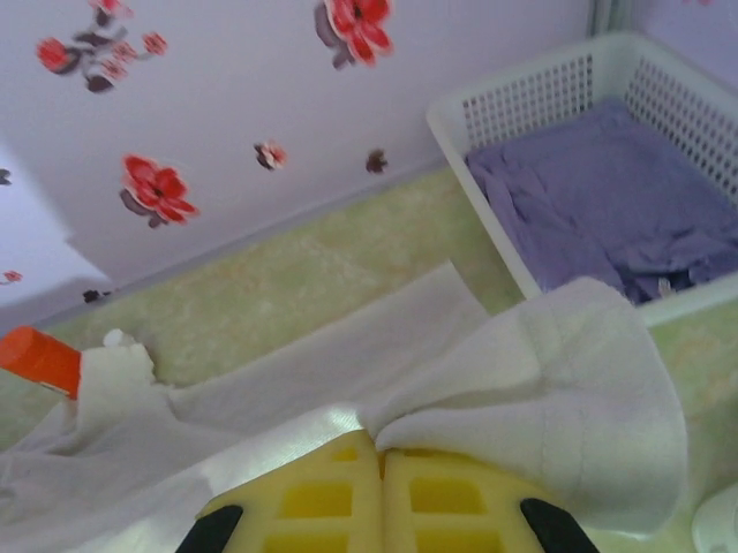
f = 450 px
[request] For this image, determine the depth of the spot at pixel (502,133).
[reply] 57 cm.
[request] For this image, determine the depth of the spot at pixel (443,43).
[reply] 53 cm.
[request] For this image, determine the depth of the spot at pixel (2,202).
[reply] 55 cm.
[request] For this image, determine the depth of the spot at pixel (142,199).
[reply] 59 cm.
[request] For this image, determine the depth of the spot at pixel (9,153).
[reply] 50 cm.
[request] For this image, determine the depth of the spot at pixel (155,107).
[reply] 50 cm.
